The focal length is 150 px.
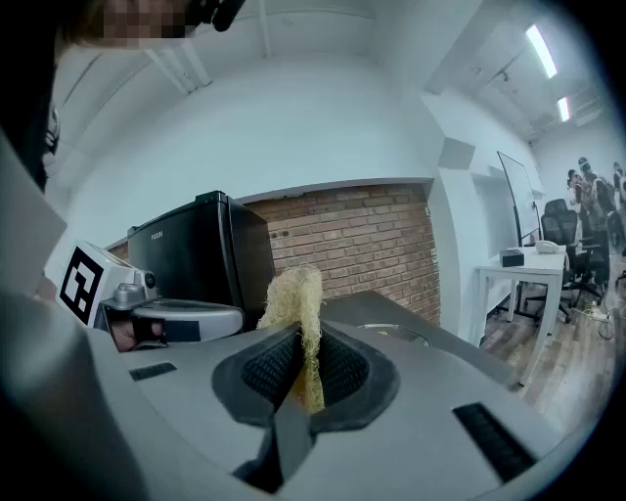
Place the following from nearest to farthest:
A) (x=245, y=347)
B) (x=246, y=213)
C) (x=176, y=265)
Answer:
1. (x=245, y=347)
2. (x=176, y=265)
3. (x=246, y=213)

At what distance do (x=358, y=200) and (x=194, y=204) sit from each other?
2.901 ft

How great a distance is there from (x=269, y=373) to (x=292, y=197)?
924 millimetres

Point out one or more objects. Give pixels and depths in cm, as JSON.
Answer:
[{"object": "yellow loofah scrubber", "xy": [295, 304], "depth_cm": 11.7}]

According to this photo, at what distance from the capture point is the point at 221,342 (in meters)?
0.063

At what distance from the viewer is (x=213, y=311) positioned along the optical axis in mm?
119

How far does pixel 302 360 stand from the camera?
0.100 m

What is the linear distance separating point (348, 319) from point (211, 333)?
58.2cm

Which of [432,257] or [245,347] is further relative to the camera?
[432,257]

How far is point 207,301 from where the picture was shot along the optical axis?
11.50 inches

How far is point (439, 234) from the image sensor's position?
0.881 metres

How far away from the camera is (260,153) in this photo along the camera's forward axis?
2.479 feet

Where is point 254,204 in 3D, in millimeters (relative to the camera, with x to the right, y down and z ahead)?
(-365, -268, 889)

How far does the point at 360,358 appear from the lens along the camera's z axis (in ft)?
0.192

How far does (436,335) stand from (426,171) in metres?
1.028

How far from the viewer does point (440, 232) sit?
86.9 centimetres

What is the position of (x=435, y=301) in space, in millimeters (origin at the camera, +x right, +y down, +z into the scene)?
(965, 436, 919)

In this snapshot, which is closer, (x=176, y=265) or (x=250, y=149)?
(x=176, y=265)
